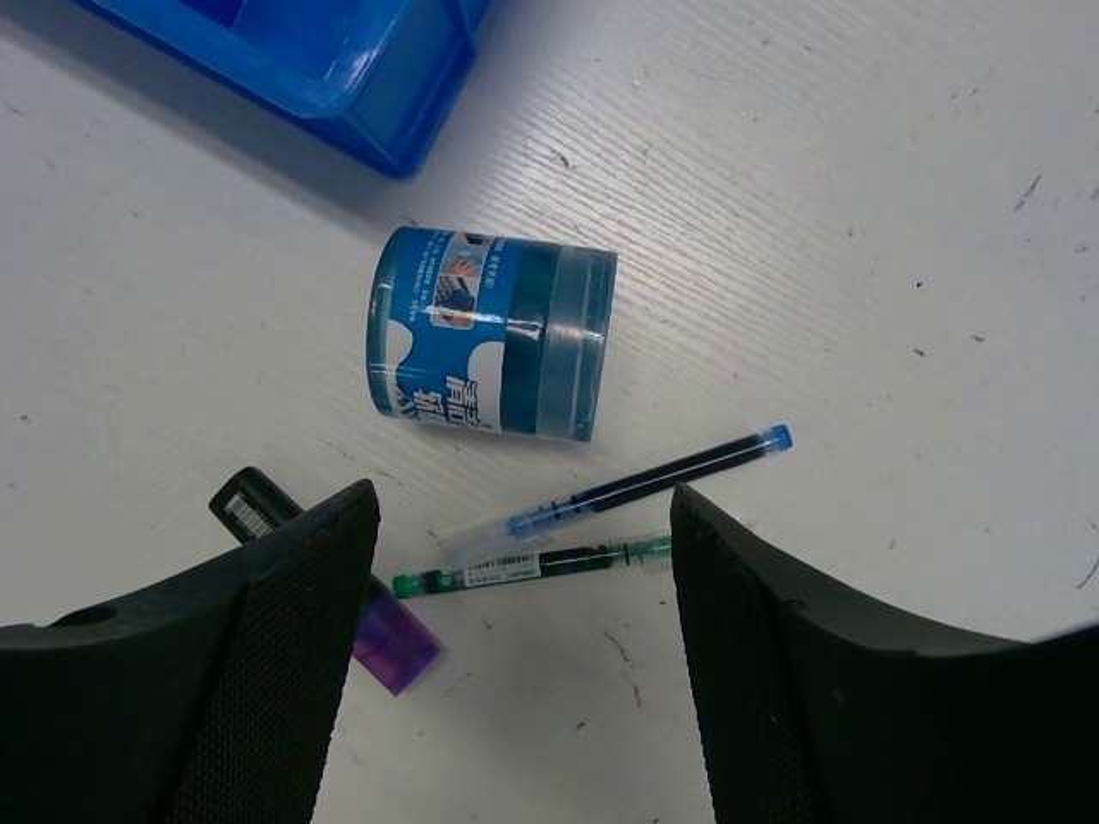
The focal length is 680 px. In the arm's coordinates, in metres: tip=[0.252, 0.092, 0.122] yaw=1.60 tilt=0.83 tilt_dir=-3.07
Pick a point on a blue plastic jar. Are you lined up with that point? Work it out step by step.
Blue plastic jar: at (486, 327)
Spot straight below the gripper: (548, 447)
Offset right in the picture ≈ -0.015 m
Offset up in the picture ≈ 0.041 m
Picture right, in the arm's axes = (cos(yaw), sin(yaw)) = (cos(1.60), sin(1.60)) = (-0.029, 1.000)
Picture up, in the arm's axes = (-sin(yaw), cos(yaw)) = (-1.000, -0.029)
Move = offset right · picture right + offset up · picture up = -0.015 · (-0.029, 1.000) + 0.041 · (-1.000, -0.029) = (-0.041, -0.016) m
Goal = tip + move = (0.252, 0.092) + (-0.041, -0.016) = (0.211, 0.076) m
Length of the move = √((-0.041)² + (-0.016)²) = 0.044 m
Lined up (within 0.02 m)? 0.044 ≥ 0.02, so no
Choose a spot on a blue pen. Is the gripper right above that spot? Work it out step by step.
Blue pen: at (486, 541)
Spot straight below the gripper: (548, 447)
Offset right in the picture ≈ -0.024 m
Offset up in the picture ≈ -0.036 m
Picture right, in the arm's axes = (cos(yaw), sin(yaw)) = (cos(1.60), sin(1.60)) = (-0.029, 1.000)
Picture up, in the arm's axes = (-sin(yaw), cos(yaw)) = (-1.000, -0.029)
Move = offset right · picture right + offset up · picture up = -0.024 · (-0.029, 1.000) + (-0.036) · (-1.000, -0.029) = (0.037, -0.023) m
Goal = tip + move = (0.252, 0.092) + (0.037, -0.023) = (0.289, 0.069) m
Length of the move = √(0.037² + (-0.023)²) = 0.044 m
Lined up (within 0.02 m)? 0.044 ≥ 0.02, so no
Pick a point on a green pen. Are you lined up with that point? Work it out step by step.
Green pen: at (562, 562)
Spot straight below the gripper: (548, 447)
Offset right in the picture ≈ 0.006 m
Offset up in the picture ≈ -0.043 m
Picture right, in the arm's axes = (cos(yaw), sin(yaw)) = (cos(1.60), sin(1.60)) = (-0.029, 1.000)
Picture up, in the arm's axes = (-sin(yaw), cos(yaw)) = (-1.000, -0.029)
Move = offset right · picture right + offset up · picture up = 0.006 · (-0.029, 1.000) + (-0.043) · (-1.000, -0.029) = (0.043, 0.007) m
Goal = tip + move = (0.252, 0.092) + (0.043, 0.007) = (0.295, 0.099) m
Length of the move = √(0.043² + 0.007²) = 0.044 m
Lined up (within 0.02 m)? 0.044 ≥ 0.02, so no
